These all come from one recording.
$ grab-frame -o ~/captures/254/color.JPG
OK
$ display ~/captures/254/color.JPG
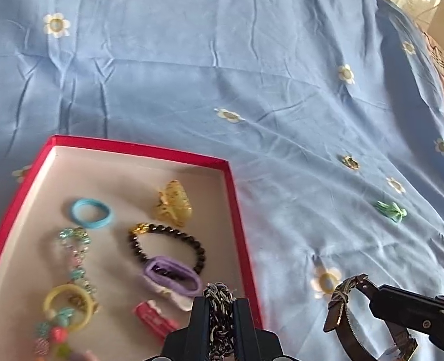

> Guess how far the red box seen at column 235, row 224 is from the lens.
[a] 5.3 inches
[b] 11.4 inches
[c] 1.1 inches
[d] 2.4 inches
b
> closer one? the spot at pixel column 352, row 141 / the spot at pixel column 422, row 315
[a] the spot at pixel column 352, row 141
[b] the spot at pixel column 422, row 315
b
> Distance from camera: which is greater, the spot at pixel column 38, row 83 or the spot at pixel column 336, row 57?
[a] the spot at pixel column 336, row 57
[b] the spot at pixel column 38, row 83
a
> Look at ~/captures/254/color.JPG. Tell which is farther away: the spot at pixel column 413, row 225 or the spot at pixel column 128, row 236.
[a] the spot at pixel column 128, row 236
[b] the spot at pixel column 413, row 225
b
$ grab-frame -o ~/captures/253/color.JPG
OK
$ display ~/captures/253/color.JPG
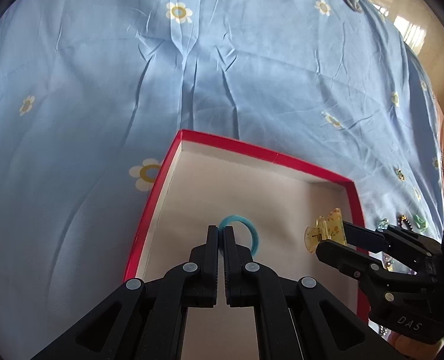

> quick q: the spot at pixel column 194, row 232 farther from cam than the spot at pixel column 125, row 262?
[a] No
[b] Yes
b
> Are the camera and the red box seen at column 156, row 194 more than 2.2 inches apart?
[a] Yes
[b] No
a
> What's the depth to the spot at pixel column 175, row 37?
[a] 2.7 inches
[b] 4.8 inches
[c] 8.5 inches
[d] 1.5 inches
c
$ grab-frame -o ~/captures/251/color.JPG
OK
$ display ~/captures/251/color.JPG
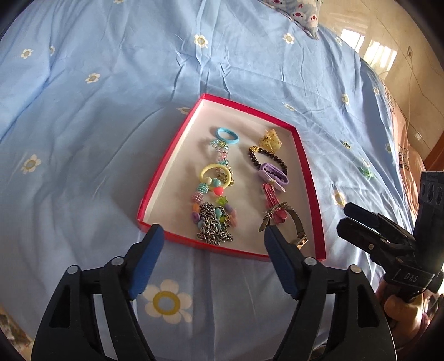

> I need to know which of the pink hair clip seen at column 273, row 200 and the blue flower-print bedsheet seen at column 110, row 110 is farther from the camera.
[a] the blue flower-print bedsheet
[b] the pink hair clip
a
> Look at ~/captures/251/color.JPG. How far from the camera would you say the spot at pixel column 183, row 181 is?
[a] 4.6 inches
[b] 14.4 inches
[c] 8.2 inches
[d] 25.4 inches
c
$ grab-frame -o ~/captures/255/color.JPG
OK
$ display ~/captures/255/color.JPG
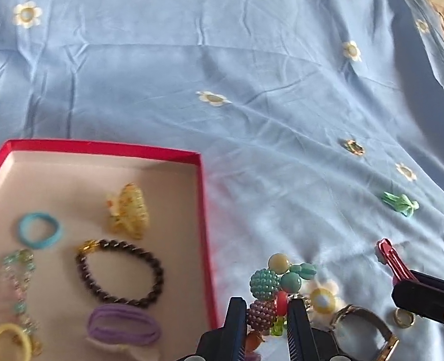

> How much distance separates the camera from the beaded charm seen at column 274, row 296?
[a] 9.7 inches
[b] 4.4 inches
b
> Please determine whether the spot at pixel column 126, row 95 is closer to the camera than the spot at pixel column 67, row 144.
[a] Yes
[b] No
b
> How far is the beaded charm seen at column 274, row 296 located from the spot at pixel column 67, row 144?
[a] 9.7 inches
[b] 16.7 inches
a
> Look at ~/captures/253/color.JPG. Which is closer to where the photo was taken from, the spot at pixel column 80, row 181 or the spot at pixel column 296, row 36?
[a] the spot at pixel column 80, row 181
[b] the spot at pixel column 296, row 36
a
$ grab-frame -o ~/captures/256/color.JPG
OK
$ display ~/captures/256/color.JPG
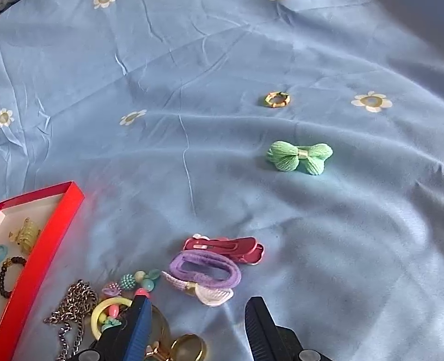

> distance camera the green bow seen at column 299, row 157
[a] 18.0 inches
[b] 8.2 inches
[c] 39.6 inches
b
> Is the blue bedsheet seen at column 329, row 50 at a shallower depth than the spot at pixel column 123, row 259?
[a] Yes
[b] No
b
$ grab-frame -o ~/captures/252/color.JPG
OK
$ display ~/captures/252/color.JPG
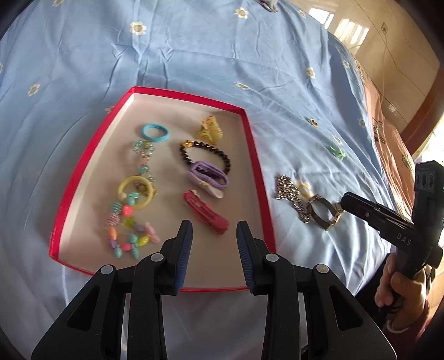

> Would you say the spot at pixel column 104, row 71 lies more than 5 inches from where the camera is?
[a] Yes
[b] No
a
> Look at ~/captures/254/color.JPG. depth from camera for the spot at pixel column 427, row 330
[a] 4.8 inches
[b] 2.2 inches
a
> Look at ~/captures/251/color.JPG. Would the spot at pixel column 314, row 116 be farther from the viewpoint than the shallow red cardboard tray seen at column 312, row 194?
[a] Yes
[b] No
a
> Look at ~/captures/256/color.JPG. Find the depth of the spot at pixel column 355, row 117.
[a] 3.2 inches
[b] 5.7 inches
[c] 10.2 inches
c
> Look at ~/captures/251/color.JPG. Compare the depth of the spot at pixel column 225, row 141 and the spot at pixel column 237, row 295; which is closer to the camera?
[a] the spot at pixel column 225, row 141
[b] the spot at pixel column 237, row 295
b
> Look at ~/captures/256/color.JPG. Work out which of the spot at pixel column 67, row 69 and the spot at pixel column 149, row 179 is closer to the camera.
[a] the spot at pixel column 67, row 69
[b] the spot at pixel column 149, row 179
b
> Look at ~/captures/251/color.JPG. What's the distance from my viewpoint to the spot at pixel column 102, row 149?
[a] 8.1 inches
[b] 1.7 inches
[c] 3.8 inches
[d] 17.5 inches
a
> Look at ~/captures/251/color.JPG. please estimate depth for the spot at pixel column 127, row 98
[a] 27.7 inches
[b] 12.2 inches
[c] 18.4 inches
b
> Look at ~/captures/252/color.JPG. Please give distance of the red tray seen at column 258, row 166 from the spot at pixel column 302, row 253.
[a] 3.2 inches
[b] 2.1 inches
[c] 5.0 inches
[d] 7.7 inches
c
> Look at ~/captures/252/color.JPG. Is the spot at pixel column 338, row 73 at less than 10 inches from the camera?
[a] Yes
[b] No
b
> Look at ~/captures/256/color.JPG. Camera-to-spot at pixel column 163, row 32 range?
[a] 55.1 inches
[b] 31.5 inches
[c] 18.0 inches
c
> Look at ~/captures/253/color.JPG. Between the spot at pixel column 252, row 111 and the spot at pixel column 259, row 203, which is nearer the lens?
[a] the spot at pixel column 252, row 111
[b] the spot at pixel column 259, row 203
b
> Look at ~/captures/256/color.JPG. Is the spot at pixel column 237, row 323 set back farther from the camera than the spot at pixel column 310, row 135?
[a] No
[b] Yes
a
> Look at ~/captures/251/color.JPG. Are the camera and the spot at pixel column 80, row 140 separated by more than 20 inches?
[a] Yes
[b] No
b
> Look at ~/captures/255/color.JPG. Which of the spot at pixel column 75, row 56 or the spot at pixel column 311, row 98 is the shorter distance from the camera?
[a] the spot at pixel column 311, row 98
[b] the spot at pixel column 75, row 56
b
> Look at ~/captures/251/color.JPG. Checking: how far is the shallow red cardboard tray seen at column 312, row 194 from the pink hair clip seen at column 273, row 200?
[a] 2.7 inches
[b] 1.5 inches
a
